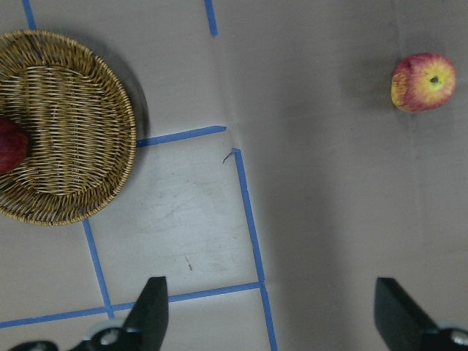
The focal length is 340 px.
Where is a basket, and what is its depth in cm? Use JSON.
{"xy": [61, 91], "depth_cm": 46.3}
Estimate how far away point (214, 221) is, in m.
0.493
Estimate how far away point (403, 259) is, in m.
0.494
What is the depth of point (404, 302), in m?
0.117
